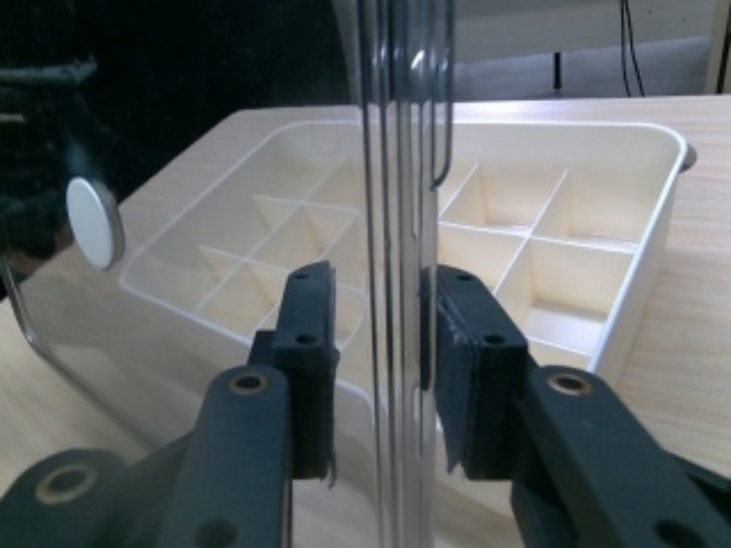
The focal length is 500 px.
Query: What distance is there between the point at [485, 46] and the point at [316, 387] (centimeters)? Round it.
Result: 169
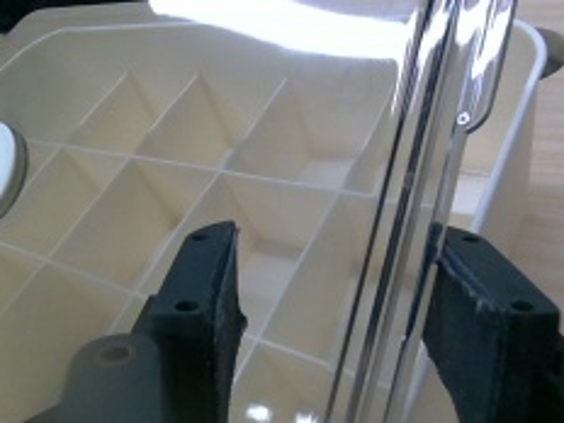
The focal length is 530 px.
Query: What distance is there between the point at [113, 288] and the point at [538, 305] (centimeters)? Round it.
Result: 16
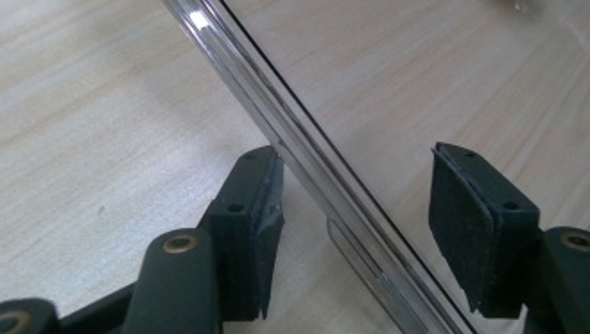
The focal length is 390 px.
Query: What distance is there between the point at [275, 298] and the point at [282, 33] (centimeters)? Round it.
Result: 9
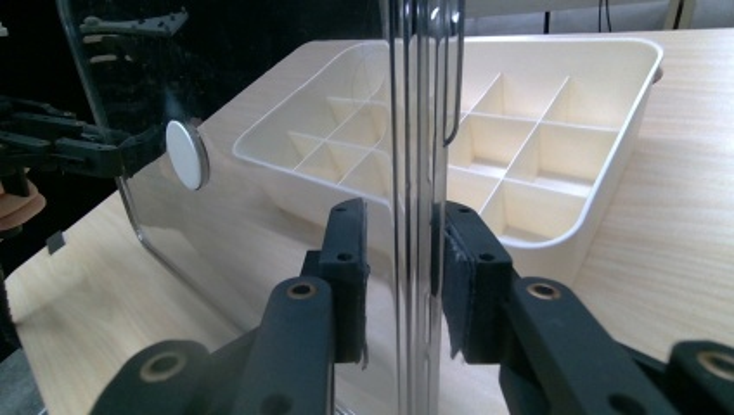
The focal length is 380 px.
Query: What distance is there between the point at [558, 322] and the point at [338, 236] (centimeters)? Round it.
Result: 5
